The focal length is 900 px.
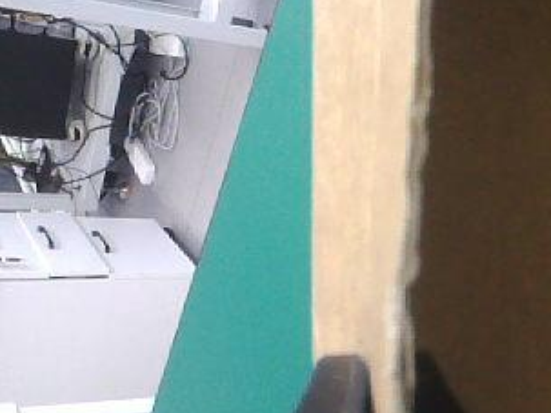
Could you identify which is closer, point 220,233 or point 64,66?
point 220,233

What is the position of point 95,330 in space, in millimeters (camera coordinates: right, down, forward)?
(-489, 339, 2554)

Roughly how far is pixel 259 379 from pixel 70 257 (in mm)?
2107

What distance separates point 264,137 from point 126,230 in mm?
2401

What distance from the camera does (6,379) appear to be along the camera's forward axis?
249.1 centimetres

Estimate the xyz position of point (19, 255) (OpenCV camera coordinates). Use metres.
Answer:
(-0.687, 0.131, 2.536)

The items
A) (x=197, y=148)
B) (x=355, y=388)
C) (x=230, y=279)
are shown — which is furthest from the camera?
(x=197, y=148)

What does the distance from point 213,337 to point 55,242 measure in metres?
2.132

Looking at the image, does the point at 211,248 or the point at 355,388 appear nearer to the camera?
the point at 355,388

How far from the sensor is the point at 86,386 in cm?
261.4

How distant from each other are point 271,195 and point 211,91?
235.4 centimetres

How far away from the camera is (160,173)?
3.201 meters

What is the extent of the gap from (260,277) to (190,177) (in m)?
2.446

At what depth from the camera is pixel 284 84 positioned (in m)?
0.553

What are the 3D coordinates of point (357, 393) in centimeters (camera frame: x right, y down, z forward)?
(0.9, 2.1, 10.3)

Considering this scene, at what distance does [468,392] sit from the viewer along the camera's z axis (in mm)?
148

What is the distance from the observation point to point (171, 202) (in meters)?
3.112

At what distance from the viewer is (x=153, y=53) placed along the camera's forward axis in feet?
10.553

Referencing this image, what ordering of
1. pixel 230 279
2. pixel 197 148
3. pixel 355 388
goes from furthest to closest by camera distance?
pixel 197 148
pixel 230 279
pixel 355 388

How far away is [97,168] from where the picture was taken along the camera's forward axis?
132.72 inches

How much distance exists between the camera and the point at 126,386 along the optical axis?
267.6 centimetres

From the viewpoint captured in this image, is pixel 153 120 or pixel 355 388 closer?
pixel 355 388

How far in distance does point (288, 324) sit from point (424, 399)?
43.8 cm
